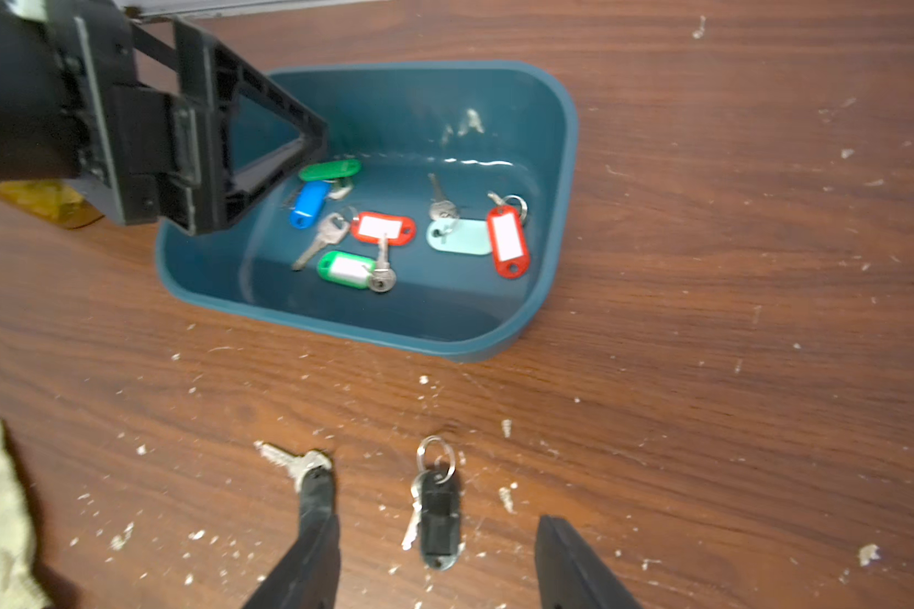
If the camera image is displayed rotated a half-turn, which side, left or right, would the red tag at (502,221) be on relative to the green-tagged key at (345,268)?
Left

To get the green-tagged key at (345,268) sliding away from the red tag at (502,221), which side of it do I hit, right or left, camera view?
Right

